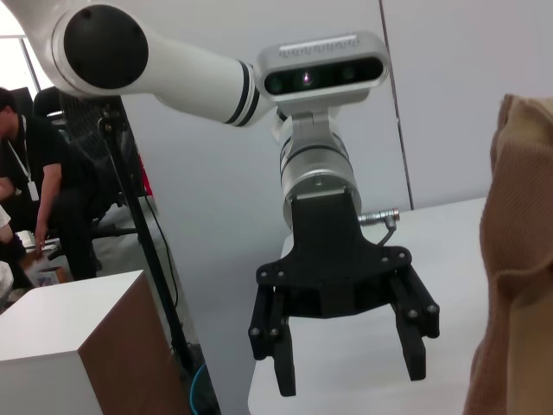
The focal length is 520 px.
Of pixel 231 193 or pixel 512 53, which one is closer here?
pixel 512 53

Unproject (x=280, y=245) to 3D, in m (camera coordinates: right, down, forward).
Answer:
(-0.003, 0.060, 0.838)

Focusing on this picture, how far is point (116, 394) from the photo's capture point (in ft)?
3.621

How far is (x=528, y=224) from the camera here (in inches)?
10.36

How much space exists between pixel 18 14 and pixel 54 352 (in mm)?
747

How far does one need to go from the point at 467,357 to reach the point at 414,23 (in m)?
0.442

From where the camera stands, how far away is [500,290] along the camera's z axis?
0.266 meters

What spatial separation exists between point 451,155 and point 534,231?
516 mm

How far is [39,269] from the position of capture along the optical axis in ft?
8.752

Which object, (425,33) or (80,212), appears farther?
(80,212)

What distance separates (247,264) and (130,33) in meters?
0.494

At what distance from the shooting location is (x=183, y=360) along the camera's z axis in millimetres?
1708

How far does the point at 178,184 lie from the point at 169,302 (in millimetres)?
916

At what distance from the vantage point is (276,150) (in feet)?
2.570

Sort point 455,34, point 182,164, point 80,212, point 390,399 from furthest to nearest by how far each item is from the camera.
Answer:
point 80,212
point 182,164
point 455,34
point 390,399

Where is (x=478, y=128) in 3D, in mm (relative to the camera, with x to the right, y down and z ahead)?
(274, -113, 739)

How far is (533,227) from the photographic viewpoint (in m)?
0.262

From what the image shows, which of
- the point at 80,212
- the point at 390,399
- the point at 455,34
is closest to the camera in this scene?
the point at 390,399

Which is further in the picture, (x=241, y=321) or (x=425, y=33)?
(x=241, y=321)

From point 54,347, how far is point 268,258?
1.570 ft

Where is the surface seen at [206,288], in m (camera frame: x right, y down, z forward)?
(-0.127, 0.134, 0.882)

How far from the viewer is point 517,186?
265 mm

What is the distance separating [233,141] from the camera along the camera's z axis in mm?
786
